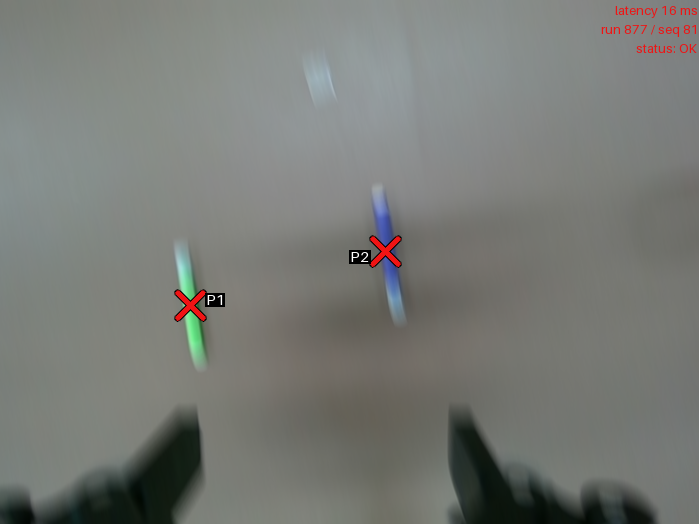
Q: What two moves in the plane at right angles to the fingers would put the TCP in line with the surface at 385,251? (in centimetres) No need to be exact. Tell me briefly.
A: 5 cm right and 5 cm up, then it's aligned.
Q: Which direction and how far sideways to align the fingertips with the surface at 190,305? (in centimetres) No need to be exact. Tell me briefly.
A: Estimate: 18 cm left.
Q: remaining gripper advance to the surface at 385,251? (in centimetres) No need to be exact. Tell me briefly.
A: The surface at 385,251: 30 cm.
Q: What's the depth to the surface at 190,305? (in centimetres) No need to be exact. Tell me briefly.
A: It's roughly 50 cm from the lens.
